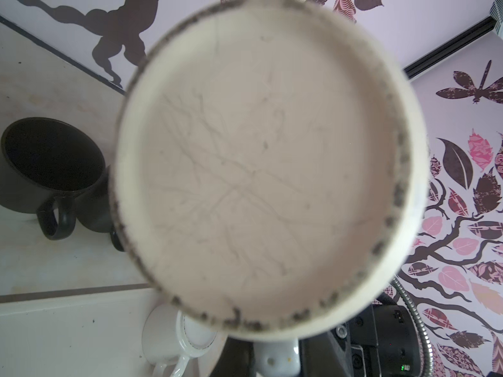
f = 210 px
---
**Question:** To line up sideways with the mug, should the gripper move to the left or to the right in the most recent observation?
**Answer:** Left

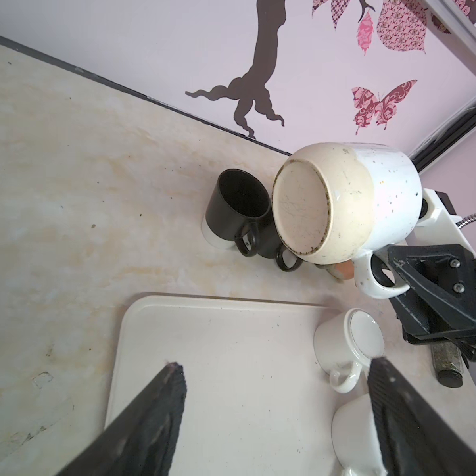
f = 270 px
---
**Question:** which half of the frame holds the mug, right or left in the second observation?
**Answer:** Right

